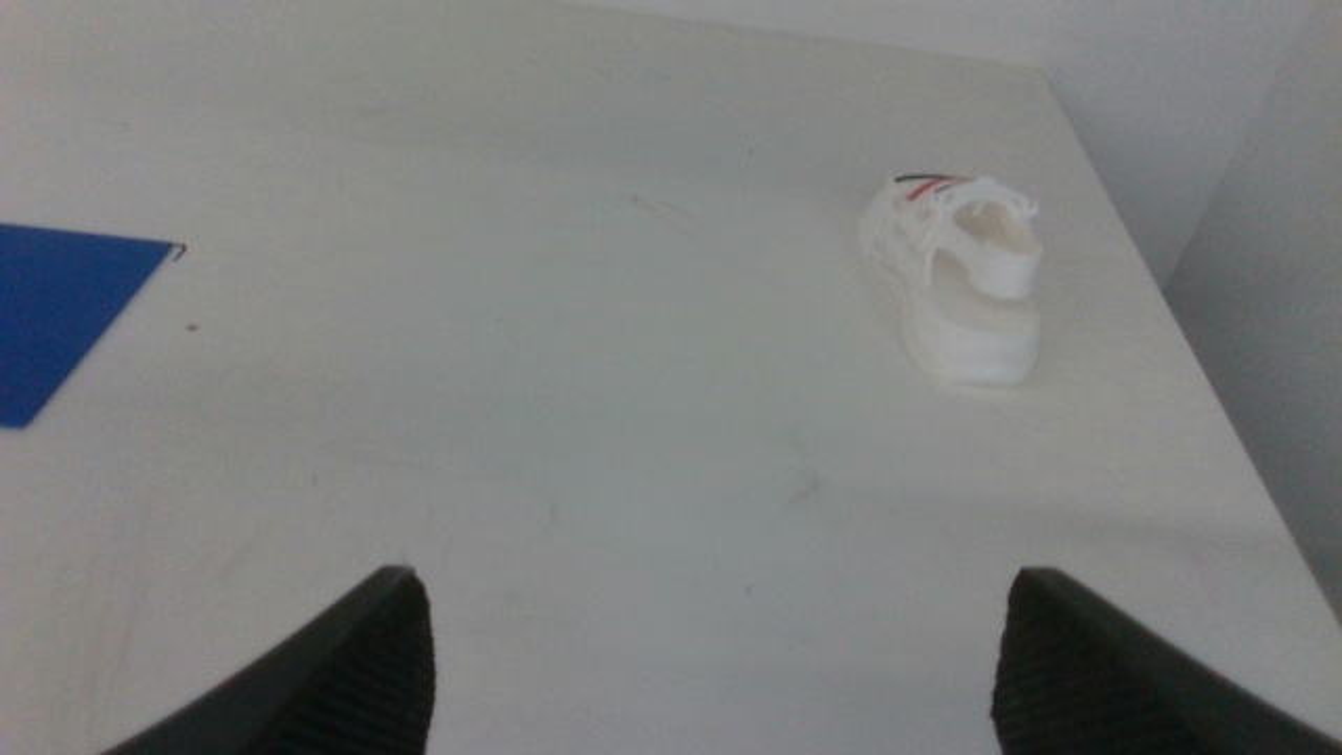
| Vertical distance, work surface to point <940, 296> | 21 millimetres. |
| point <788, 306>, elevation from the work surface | 0 millimetres. |
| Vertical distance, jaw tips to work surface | 126 millimetres. |
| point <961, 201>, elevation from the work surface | 56 millimetres. |
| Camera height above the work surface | 226 millimetres. |
